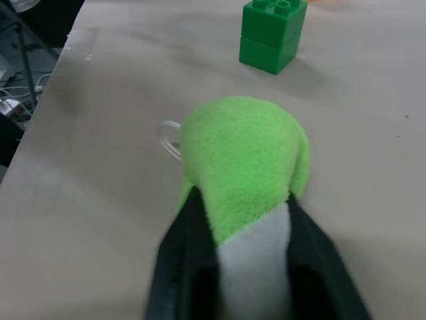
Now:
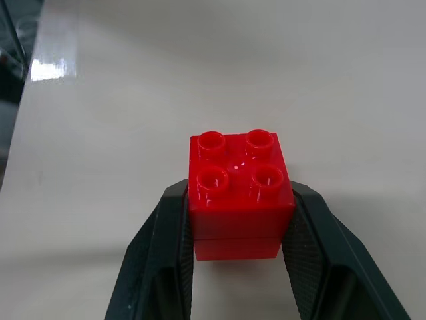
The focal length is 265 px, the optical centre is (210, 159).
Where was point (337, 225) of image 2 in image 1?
on the gripper
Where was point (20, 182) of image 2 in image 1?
out of view
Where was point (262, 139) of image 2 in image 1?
moved
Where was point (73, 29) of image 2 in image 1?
[65, 142]
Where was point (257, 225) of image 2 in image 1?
on the gripper
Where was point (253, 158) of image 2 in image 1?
moved
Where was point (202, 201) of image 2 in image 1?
moved
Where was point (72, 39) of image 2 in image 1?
[61, 158]
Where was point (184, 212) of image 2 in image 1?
on the gripper
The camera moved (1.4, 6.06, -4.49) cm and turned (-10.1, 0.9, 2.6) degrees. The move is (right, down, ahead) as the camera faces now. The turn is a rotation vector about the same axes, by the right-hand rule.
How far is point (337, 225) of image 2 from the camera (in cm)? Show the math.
Same point in image 1: it moves with the camera, so can't triangulate
Estimated depth ≈ 6.5 cm
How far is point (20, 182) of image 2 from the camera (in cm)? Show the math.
Same point in image 1: out of view, so can't triangulate
Estimated depth ≈ 12.2 cm
